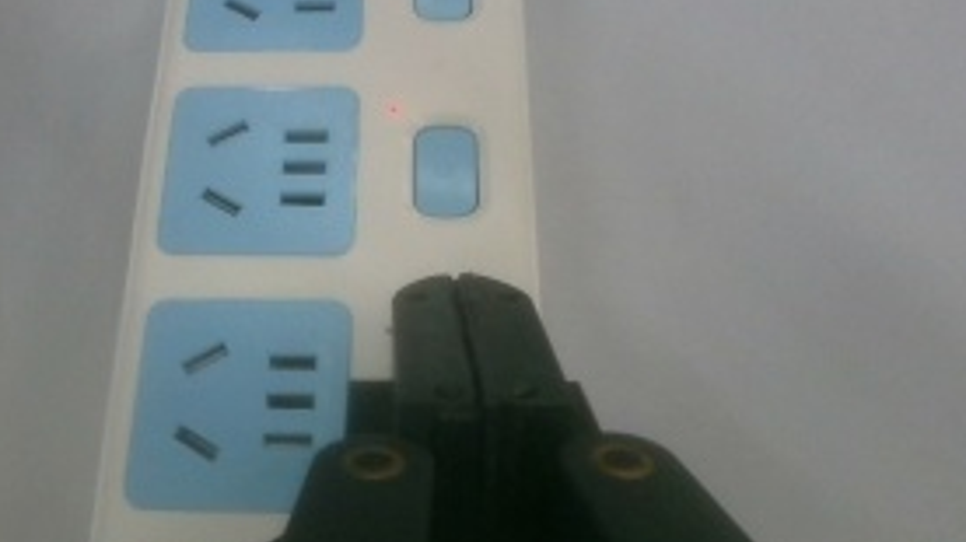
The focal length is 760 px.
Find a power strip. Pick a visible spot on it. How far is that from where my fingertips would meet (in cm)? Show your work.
Where the fingertips would meet: pixel (447, 331), depth ≈ 11.2 cm
Power strip: pixel (341, 155), depth ≈ 13.7 cm
Forward = object depth − fingertip depth = 13.7 − 11.2 = 2.5 cm
Right of the fingertips ≈ -1.7 cm
Down from the fingertips ≈ -3.0 cm
Straight-line distance = √(forward² + right² + down²) = √(2.5² + (-1.7)² + (-3.0)²) = 4.3 cm
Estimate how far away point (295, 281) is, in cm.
12.8
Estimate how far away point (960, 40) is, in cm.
17.8
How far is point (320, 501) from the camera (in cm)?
6.7
